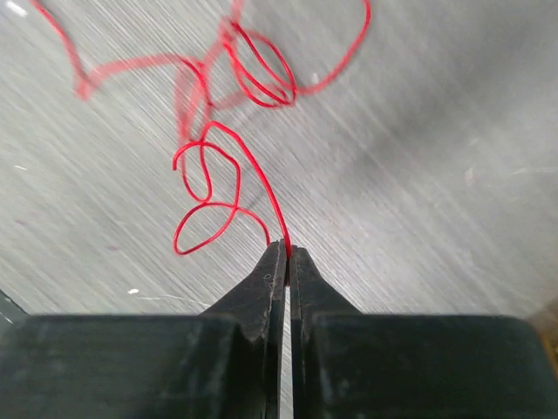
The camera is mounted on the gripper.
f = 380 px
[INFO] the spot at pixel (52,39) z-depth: 220 mm
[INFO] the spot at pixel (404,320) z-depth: 34 mm
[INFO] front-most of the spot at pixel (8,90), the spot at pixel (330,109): the spot at pixel (330,109)
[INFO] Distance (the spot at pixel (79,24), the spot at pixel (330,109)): 148 mm
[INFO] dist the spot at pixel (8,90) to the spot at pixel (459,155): 269 mm
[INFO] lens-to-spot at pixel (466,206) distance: 201 mm
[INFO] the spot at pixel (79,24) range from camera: 213 mm
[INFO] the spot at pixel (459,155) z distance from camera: 193 mm
